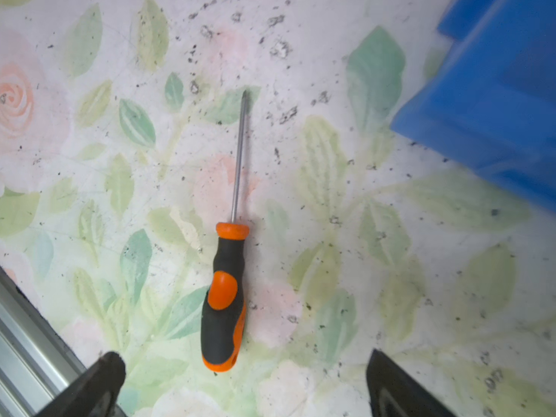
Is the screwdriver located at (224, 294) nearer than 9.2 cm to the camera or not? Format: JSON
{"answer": false}
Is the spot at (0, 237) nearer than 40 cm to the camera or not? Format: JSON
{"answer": true}
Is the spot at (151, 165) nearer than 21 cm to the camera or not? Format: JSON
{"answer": true}
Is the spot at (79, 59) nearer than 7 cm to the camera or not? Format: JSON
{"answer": false}
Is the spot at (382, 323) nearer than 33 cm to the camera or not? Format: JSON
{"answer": true}
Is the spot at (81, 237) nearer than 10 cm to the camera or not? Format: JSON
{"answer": false}
